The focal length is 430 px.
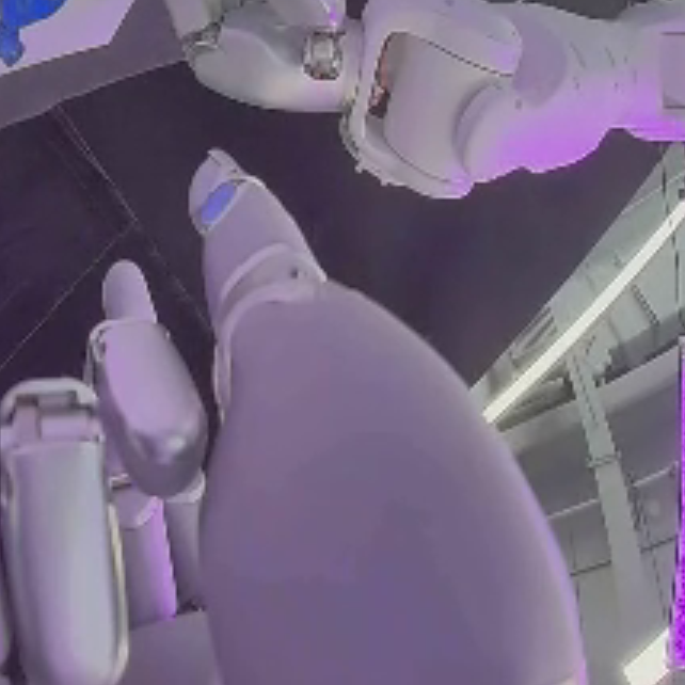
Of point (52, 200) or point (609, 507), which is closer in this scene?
point (52, 200)

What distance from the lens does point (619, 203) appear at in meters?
1.35

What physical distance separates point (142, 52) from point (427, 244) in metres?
0.91

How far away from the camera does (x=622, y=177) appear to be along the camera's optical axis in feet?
4.33

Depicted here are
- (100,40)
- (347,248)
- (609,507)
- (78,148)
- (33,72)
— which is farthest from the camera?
(609,507)

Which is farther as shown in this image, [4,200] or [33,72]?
[4,200]

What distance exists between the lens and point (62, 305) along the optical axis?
0.70m

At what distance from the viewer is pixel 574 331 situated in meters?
2.38

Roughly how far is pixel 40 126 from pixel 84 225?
18.7cm

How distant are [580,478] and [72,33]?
10.338 feet

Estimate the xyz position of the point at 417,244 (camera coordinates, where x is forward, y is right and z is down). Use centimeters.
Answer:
(120.1, 21.3, -21.7)

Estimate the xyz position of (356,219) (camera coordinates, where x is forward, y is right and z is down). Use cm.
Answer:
(113.2, 4.2, -26.0)

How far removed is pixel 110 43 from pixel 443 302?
1073 mm

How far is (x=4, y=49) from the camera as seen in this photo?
0.19 m

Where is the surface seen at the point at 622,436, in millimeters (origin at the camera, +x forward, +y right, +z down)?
(2720, 1979, 503)

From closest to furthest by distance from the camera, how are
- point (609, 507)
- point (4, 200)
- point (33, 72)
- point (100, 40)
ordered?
point (33, 72) → point (100, 40) → point (4, 200) → point (609, 507)

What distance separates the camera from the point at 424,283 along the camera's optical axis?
4.077ft

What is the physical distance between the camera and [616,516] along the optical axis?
2.08 m

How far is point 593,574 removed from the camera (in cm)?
254.5

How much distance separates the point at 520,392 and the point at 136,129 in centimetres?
238.7

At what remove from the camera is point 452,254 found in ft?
4.05

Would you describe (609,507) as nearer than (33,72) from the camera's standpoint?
No

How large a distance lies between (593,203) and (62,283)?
152.7cm
